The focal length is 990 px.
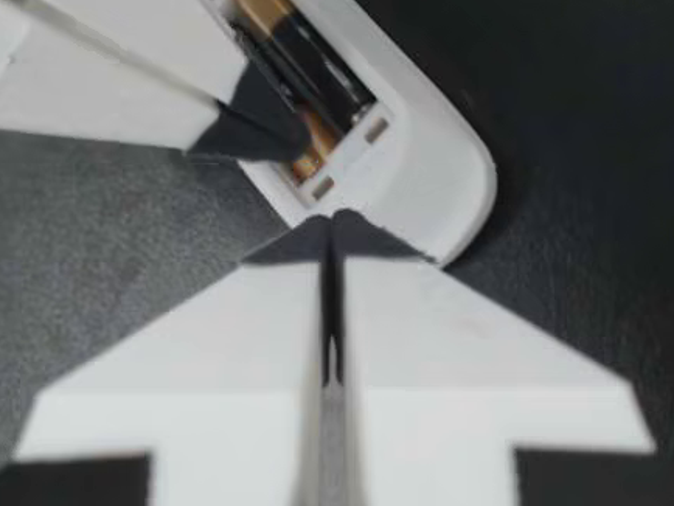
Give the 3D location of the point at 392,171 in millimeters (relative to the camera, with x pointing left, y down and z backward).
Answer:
(-13, -19, -233)

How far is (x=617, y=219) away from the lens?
0.759 feet

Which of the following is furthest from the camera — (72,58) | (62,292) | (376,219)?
(62,292)

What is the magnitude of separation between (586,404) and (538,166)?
7.07 inches

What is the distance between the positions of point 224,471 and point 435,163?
178 mm

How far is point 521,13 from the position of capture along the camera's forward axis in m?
0.243

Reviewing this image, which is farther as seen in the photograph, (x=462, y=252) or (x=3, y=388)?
(x=3, y=388)

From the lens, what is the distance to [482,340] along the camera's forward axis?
7.8cm

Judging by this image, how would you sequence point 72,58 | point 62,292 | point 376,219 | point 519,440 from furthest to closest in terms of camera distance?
1. point 62,292
2. point 376,219
3. point 72,58
4. point 519,440

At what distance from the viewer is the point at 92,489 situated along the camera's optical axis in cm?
6.0

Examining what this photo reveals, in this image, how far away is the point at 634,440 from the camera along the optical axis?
0.064 meters

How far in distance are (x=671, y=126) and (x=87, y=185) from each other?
0.566ft

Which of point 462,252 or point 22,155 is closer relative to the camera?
point 462,252

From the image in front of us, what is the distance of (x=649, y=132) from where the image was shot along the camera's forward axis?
0.749ft

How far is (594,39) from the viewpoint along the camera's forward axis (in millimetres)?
234

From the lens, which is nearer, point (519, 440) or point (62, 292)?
point (519, 440)

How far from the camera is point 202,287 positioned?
285mm

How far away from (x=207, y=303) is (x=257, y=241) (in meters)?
0.186

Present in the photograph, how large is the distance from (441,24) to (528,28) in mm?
23

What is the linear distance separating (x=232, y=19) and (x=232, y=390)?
8.04 inches

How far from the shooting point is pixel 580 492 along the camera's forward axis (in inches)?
2.35

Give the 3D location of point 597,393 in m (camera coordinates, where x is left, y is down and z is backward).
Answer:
(-0.018, 0.010, -0.068)

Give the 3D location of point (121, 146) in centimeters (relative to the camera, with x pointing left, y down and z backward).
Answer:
(6.5, -3.2, -30.0)
